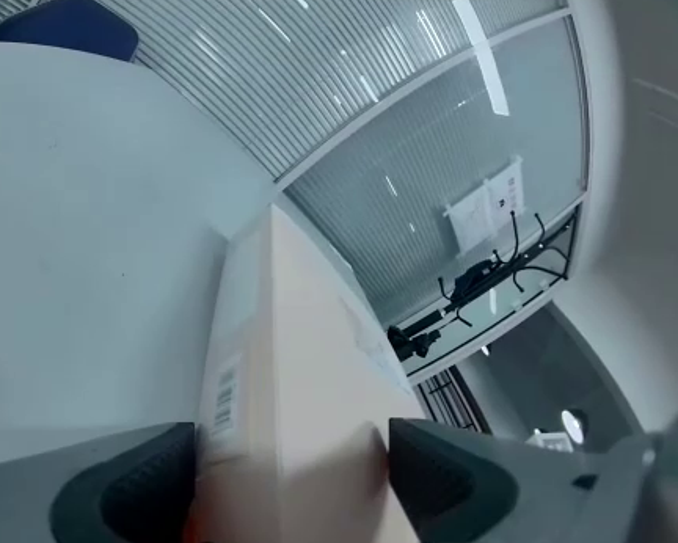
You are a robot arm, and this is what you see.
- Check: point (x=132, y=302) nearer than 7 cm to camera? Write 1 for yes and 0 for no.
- 0
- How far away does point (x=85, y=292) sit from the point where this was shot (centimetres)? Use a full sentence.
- From the lens, point (x=85, y=292) is about 7.4 cm away.
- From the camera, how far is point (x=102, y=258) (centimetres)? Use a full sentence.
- From the viewpoint of this photo, point (x=102, y=258) is 9.3 cm away.
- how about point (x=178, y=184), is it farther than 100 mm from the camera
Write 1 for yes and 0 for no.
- 1
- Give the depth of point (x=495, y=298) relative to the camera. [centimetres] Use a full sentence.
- Point (x=495, y=298) is at a depth of 174.2 cm.
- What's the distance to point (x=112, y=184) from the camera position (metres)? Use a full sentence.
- Point (x=112, y=184) lies at roughly 0.128 m from the camera.
